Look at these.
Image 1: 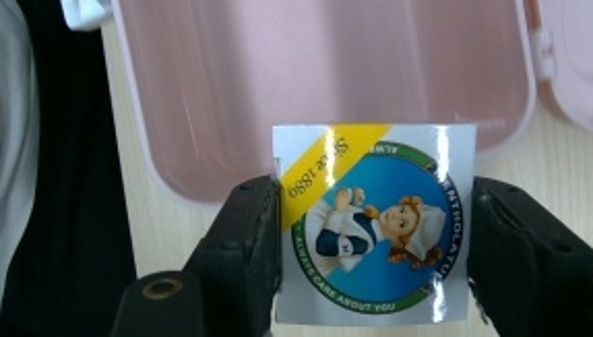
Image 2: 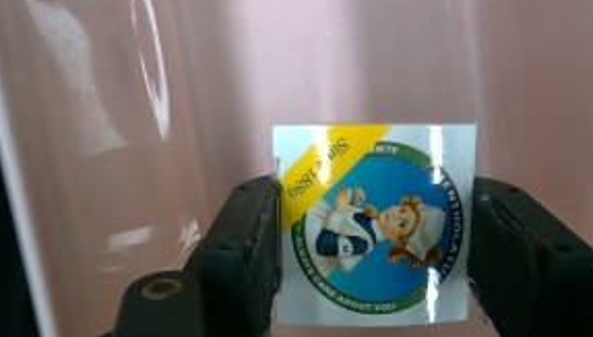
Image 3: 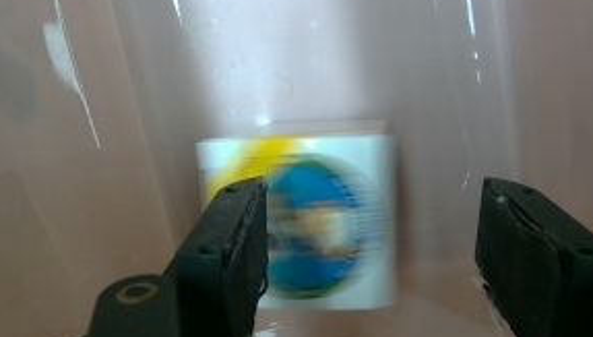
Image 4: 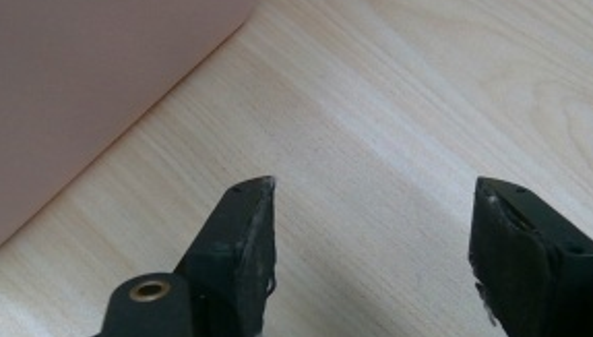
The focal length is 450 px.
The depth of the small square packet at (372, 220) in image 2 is 0.10 meters.
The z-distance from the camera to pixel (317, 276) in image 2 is 0.10 meters.
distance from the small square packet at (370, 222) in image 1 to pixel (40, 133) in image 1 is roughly 0.33 meters
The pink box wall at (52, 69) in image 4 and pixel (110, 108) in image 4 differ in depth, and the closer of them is the pink box wall at (52, 69) in image 4.
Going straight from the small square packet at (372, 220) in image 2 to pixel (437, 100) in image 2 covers 0.13 meters.
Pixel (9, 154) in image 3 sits 0.19 meters from the camera.
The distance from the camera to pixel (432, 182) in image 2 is 0.10 meters.
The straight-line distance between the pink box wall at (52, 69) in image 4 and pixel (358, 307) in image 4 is 0.11 meters.
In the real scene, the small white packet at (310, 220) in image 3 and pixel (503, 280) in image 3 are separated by 0.07 meters, point to point.
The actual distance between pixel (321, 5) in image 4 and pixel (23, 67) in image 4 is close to 0.11 meters.
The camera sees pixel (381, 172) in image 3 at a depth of 0.15 meters.
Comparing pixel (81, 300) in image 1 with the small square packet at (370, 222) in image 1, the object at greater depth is pixel (81, 300) in image 1.
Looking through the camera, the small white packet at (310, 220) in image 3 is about 0.15 meters away.
